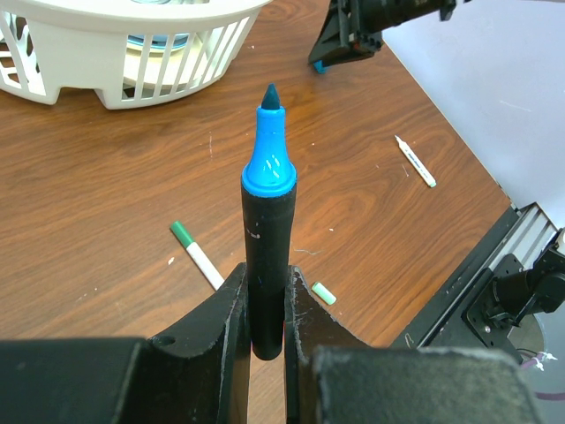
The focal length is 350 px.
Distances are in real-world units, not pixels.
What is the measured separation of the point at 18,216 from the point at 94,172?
0.079m

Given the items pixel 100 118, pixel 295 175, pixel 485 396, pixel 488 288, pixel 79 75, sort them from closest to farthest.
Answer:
pixel 485 396 < pixel 295 175 < pixel 79 75 < pixel 100 118 < pixel 488 288

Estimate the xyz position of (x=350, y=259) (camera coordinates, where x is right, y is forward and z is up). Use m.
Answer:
(0.083, 0.460, -0.059)

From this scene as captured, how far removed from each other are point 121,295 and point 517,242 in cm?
67.1

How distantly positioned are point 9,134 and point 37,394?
41.6cm

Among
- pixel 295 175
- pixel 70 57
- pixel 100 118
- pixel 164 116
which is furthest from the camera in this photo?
pixel 164 116

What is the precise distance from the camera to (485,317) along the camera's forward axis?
1.675ft

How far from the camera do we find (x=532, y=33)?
2.016ft

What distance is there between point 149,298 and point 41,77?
0.778ft

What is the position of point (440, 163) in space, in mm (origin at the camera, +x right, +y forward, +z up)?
(287, 647, 96)

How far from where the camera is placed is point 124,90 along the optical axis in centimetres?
38.7

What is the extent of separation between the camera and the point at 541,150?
0.676 metres

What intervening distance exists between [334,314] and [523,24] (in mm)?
631

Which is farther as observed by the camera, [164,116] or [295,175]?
[164,116]

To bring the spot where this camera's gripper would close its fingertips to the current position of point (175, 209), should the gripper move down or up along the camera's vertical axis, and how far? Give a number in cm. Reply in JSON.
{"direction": "up", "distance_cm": 3.0}

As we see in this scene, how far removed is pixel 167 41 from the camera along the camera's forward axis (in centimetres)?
32.6

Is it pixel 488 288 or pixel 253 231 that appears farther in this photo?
pixel 488 288

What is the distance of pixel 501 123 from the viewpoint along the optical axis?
2.324 ft

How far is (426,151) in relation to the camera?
0.645m

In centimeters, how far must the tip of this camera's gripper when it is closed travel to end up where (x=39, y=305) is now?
26.0

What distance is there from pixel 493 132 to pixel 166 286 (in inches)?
28.41

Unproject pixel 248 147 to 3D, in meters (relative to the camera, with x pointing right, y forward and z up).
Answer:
(-0.054, 0.466, 0.090)

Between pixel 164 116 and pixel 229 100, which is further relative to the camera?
pixel 229 100

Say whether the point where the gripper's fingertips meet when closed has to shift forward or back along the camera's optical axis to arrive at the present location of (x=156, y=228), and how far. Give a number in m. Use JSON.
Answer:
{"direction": "forward", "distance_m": 0.219}

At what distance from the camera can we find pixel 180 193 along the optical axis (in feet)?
1.297

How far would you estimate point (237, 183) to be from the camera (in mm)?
434

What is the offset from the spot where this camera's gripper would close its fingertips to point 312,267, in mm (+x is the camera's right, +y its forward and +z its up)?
(39, 282, -41)
